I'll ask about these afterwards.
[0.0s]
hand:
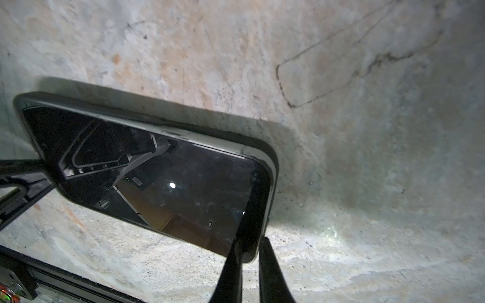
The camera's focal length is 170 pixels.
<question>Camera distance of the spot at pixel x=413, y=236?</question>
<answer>8.9 cm</answer>
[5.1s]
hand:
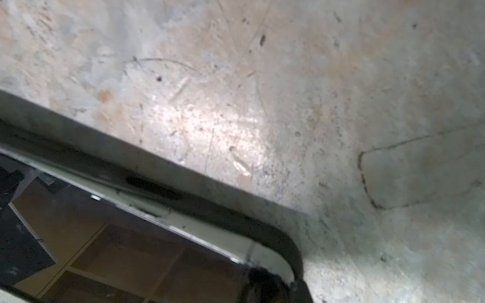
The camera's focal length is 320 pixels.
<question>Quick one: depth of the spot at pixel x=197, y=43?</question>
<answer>8.7 cm</answer>
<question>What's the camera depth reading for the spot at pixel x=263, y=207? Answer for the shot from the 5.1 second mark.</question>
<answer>10.4 cm</answer>
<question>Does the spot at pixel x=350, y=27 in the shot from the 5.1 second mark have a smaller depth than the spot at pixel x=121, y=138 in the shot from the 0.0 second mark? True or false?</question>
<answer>true</answer>
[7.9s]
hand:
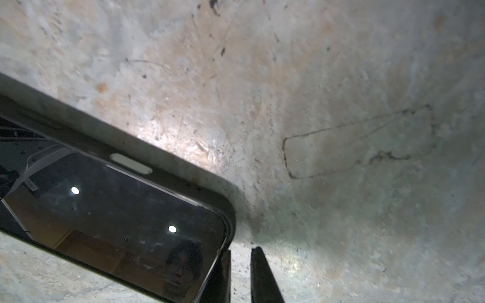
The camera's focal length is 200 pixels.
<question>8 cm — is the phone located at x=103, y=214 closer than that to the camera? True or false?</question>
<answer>false</answer>
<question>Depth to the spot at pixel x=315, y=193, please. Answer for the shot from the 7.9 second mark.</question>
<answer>9.1 cm</answer>
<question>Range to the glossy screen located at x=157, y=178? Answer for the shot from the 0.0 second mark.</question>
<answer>10.0 cm</answer>
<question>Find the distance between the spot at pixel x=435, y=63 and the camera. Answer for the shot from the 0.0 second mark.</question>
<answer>6.0 cm</answer>
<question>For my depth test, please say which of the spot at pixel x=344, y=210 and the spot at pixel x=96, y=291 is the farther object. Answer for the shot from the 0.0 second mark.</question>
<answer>the spot at pixel x=96, y=291</answer>
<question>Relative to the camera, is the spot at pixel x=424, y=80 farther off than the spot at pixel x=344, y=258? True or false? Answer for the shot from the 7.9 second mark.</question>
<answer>false</answer>
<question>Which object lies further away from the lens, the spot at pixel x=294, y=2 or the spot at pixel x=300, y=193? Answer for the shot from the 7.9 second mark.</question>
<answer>the spot at pixel x=300, y=193</answer>
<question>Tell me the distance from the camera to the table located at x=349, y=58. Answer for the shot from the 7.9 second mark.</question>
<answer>6.9 cm</answer>
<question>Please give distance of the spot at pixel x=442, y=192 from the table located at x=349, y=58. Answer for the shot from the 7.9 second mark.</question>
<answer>6.4 cm</answer>
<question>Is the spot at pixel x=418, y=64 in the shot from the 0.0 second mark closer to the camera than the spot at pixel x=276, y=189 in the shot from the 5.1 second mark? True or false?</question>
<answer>true</answer>
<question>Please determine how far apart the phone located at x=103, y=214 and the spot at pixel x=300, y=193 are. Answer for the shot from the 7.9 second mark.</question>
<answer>9.8 cm</answer>
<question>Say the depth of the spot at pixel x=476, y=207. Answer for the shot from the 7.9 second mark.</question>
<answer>8.4 cm</answer>
